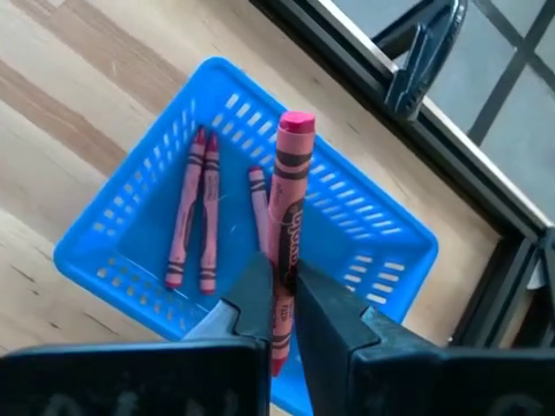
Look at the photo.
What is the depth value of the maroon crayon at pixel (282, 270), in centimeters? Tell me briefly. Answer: It's about 10.2 cm away.
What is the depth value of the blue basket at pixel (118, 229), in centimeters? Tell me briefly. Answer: It's about 18.5 cm away.
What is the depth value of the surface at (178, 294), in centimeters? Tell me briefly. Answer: It's about 20.6 cm away.
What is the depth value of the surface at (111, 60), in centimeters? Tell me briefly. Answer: It's about 20.1 cm away.
